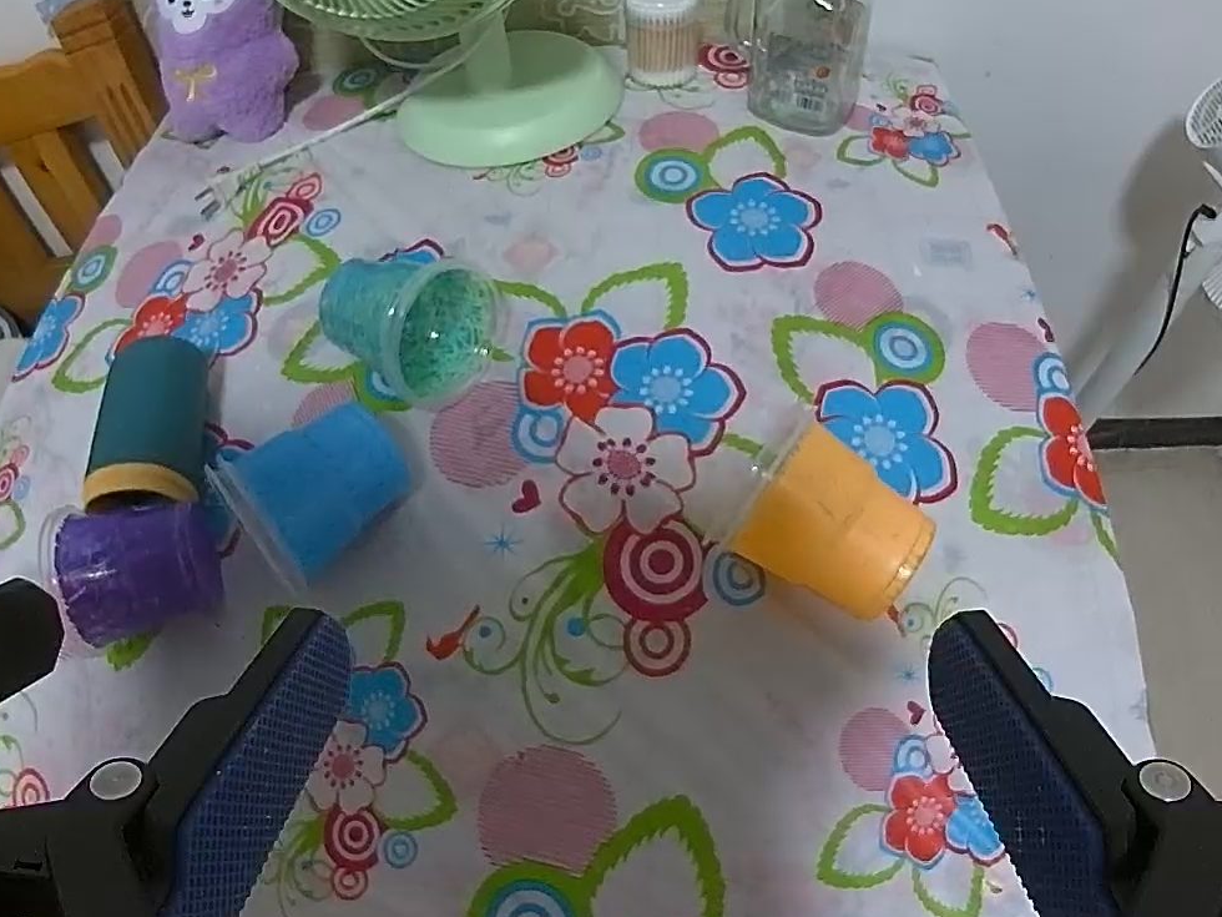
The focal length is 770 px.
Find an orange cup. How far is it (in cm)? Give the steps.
Location: (819, 519)
Endpoints: (792, 582), (863, 459)
Size in the image = sqrt((863 - 792)^2 + (582 - 459)^2) = 142 px
Actual size ≈ 5.9 cm
Distance = focal length * actual size / size in the image = 770 * 5.9 / 142 = 32.0 cm
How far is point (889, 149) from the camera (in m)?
0.52
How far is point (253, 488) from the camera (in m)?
0.30
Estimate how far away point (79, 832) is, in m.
0.06
